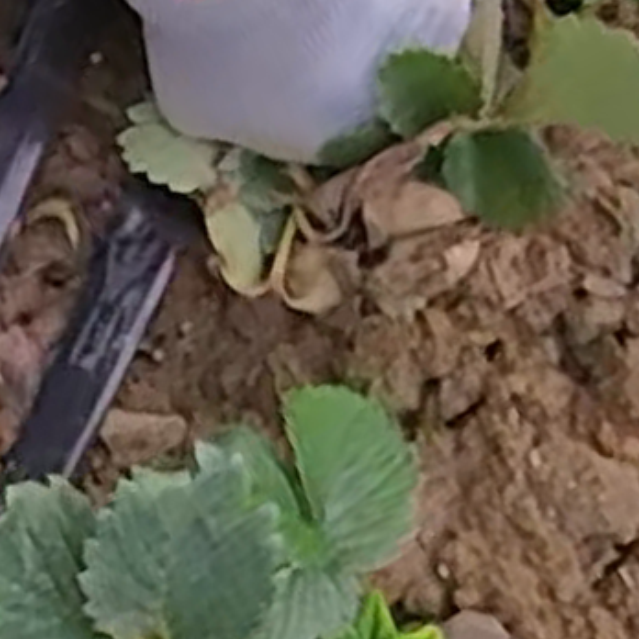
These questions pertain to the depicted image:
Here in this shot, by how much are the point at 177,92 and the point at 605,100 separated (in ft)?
0.397

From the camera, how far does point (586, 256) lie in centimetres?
45.1

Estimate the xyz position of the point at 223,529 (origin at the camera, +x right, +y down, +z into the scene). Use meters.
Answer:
(-0.021, 0.046, 0.310)

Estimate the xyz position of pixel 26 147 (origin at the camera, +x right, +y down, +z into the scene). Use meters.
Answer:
(-0.089, -0.052, 0.425)

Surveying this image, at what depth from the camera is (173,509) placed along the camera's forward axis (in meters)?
0.300

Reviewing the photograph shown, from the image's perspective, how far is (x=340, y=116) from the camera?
1.324 ft

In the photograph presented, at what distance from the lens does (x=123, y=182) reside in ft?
1.466

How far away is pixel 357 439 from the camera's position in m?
0.396

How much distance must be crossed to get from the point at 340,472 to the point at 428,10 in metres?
0.131

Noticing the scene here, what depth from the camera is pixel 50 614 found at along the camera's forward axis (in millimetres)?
303

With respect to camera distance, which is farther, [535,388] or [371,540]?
[535,388]

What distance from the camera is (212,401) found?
43.0cm

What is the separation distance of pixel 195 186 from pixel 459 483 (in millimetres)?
120

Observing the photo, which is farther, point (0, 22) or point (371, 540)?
point (0, 22)

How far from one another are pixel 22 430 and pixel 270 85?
0.404 feet

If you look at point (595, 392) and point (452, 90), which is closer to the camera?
point (452, 90)

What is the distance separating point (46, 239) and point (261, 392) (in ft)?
0.275

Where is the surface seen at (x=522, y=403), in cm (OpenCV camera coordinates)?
(6.1, 2.5, 43.8)

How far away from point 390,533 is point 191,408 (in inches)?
3.18

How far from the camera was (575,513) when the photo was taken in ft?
1.406

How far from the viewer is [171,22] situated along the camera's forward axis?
38.1 centimetres
